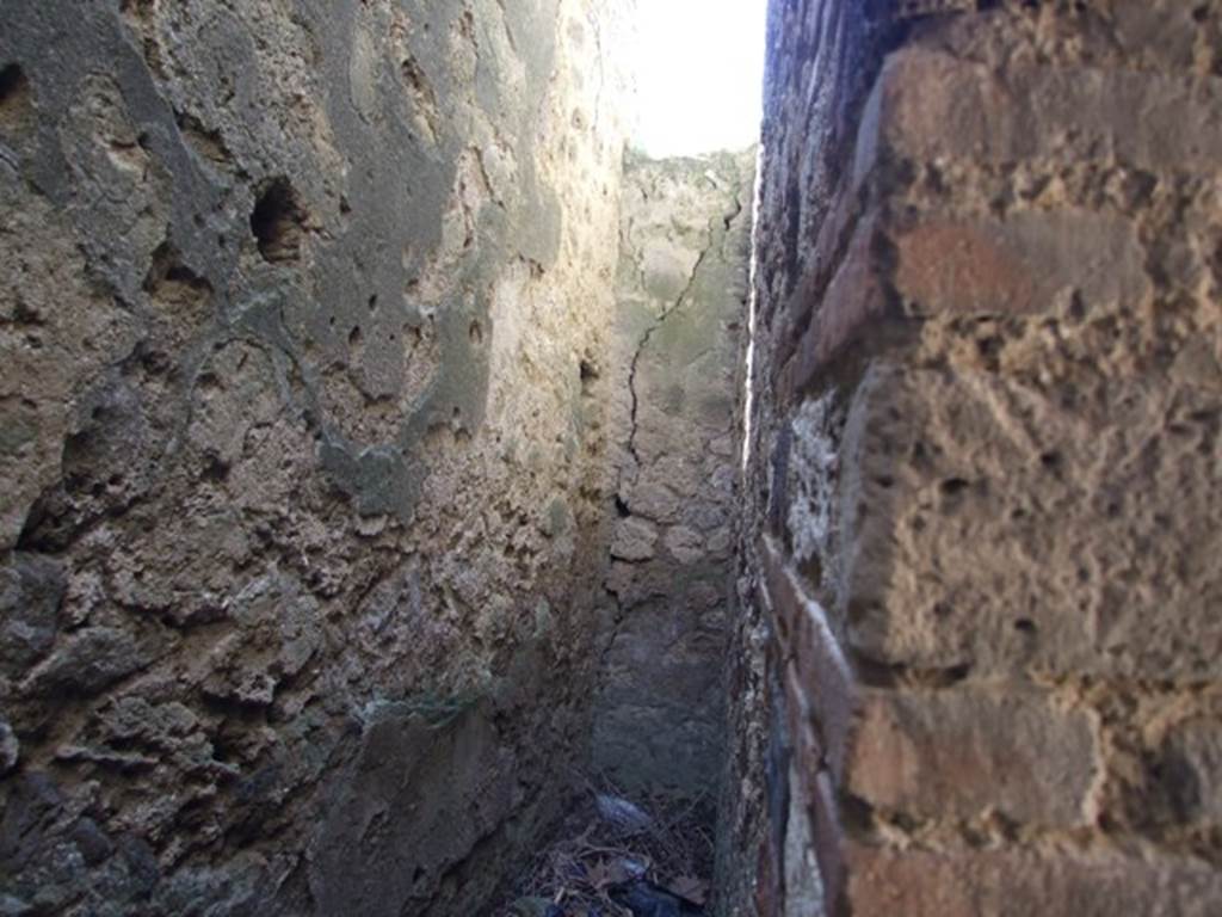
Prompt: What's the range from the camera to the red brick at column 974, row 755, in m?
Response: about 0.739 metres

